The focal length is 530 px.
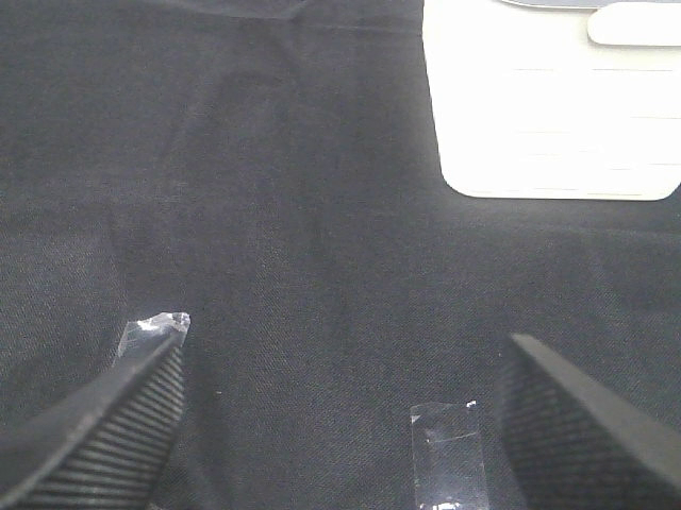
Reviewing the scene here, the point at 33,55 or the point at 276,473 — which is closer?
the point at 276,473

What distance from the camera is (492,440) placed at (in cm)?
35.4

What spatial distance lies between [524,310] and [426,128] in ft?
0.729

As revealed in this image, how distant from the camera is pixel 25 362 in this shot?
1.243 feet

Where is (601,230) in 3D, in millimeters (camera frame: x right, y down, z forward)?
(228, -6, 470)

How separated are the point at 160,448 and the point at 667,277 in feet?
1.481

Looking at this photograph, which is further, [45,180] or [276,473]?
[45,180]

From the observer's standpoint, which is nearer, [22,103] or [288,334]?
[288,334]

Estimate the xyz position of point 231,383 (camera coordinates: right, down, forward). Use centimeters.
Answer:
(-7.6, 10.3, 37.4)

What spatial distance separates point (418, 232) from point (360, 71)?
0.780 ft

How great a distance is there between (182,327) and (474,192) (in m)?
0.280

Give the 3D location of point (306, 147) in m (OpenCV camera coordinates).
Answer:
(-0.033, -0.089, 0.526)

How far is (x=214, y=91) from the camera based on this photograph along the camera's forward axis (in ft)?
1.890

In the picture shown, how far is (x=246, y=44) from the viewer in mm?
633

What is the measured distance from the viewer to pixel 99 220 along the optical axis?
18.13 inches

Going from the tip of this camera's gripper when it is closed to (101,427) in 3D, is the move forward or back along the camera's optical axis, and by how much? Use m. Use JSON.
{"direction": "back", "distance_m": 0.039}

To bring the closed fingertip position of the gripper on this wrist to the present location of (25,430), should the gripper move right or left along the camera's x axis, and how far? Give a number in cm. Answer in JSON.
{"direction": "left", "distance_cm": 4.7}

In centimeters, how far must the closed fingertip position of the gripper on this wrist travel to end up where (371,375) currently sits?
27.0

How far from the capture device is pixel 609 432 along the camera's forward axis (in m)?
0.079

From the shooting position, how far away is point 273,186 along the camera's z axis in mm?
492

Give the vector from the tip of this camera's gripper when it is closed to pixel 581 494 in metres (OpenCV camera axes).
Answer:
(0.038, 0.010, -0.035)

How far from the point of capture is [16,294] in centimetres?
41.3

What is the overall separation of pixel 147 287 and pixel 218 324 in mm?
68

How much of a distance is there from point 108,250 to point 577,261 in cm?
38.9

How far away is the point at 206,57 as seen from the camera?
0.615 m
